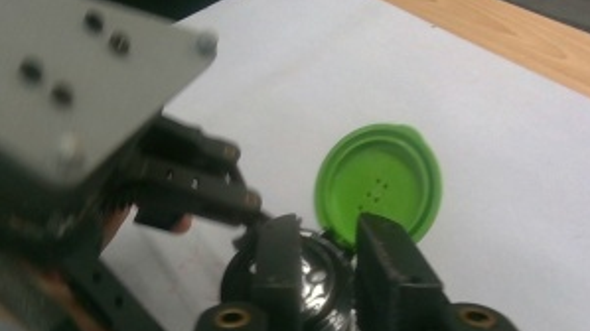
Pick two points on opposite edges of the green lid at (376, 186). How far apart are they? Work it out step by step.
Physical size ≈ 3.7 cm
Edge pixels: (316, 186), (441, 186)
Size in the image = 441 − 316 = 125 px
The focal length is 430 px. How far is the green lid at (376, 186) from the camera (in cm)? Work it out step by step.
Depth = focal length × physical size / size in the image = 430 × 3.7 / 125 = 12.7 cm
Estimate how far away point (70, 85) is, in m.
0.091
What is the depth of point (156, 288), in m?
0.253
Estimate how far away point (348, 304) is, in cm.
10.6
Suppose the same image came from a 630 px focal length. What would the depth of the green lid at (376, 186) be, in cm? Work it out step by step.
Depth = focal length × physical size / size in the image = 630 × 3.7 / 125 = 18.6 cm
